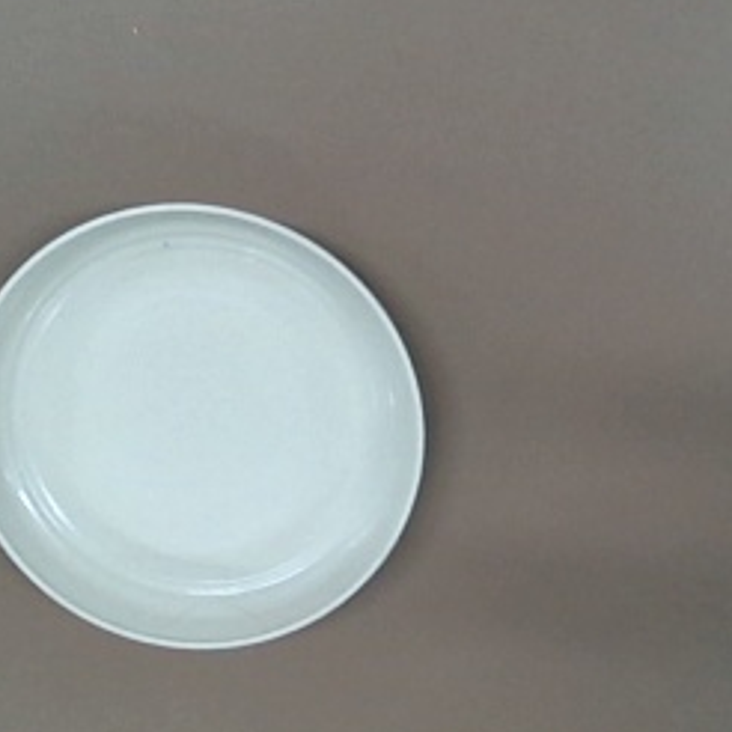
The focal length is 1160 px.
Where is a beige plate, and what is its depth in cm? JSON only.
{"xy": [194, 424], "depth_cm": 51.3}
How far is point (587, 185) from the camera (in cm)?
48.6
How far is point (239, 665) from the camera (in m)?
0.549
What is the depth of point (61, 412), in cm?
51.1
